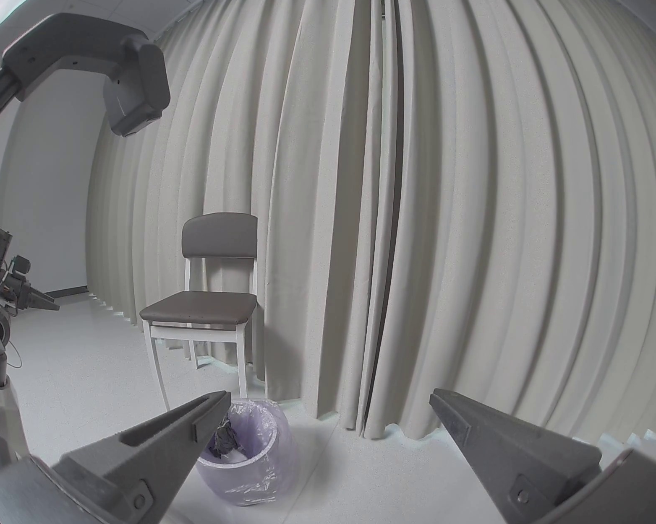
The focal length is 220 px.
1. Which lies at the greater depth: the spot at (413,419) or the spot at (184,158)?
In this photo, of the spot at (413,419) and the spot at (184,158), the more distant one is the spot at (184,158).
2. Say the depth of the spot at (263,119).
The camera sees the spot at (263,119) at a depth of 84.6 cm.
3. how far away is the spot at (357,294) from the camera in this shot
The depth of the spot at (357,294) is 64.2 cm.
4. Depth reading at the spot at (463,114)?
The depth of the spot at (463,114) is 53.9 cm.
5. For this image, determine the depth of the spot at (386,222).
The distance between the lens and the spot at (386,222) is 59.0 cm.
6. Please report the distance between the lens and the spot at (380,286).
The spot at (380,286) has a depth from the camera of 60.0 cm.
